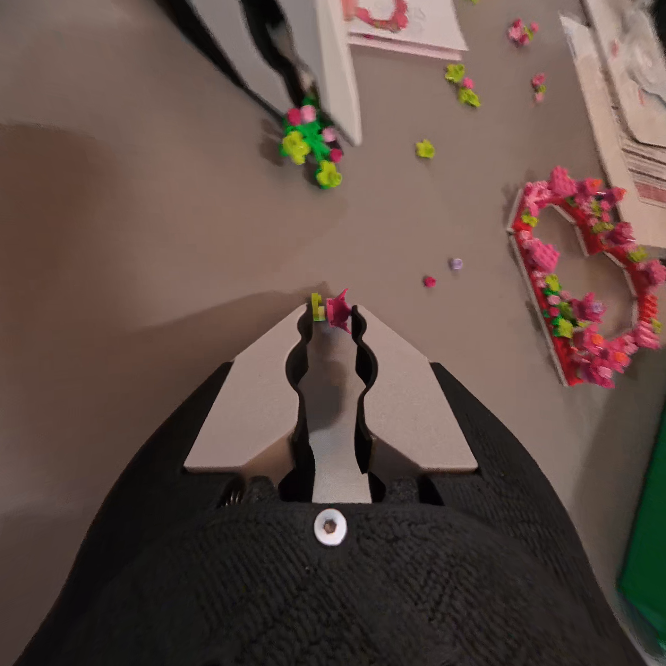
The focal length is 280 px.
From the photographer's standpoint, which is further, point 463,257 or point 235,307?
point 463,257

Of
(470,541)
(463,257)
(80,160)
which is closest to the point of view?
(470,541)

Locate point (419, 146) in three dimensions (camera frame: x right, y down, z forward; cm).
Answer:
(6.4, -13.7, 20.5)

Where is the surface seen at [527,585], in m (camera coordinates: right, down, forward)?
(0.030, 0.039, 0.043)

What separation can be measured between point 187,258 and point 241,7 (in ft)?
0.40

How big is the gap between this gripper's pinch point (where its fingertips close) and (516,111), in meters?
0.28

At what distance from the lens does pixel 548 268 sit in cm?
21.1

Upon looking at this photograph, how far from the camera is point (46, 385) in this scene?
0.11 metres

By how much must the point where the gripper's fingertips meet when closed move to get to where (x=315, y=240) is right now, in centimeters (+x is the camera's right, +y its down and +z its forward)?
(-1.0, -4.2, 1.4)

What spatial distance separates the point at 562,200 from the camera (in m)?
0.25

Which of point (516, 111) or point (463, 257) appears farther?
point (516, 111)

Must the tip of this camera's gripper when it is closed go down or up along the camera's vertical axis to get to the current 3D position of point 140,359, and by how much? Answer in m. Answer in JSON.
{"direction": "down", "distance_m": 0.026}

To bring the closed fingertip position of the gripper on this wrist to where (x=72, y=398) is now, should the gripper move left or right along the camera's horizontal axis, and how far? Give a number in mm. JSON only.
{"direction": "left", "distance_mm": 107}

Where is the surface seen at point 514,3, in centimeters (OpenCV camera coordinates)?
(18.7, -33.9, 28.8)

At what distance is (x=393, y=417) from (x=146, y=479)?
60 millimetres

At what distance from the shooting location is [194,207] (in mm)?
145

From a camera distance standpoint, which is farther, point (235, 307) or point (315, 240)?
point (315, 240)

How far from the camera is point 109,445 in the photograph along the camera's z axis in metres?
0.12

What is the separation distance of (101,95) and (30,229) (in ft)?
0.25

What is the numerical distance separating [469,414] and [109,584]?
83 mm

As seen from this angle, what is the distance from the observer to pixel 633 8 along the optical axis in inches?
14.17

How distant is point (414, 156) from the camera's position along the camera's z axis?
20.6cm

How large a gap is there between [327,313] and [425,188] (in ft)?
0.44

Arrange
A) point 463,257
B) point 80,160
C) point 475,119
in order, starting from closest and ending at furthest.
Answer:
point 80,160 → point 463,257 → point 475,119

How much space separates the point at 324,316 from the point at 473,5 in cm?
34.6

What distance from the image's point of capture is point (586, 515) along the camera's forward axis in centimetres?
21.1

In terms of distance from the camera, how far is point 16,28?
0.13 metres
